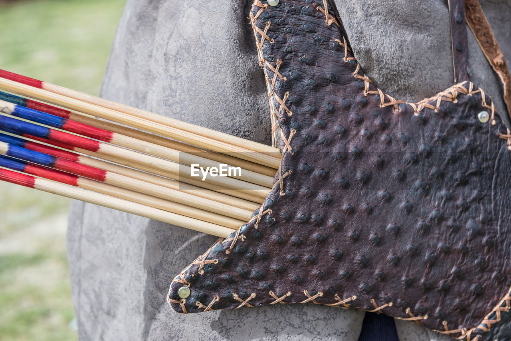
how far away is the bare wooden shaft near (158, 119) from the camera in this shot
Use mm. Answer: About 487 mm
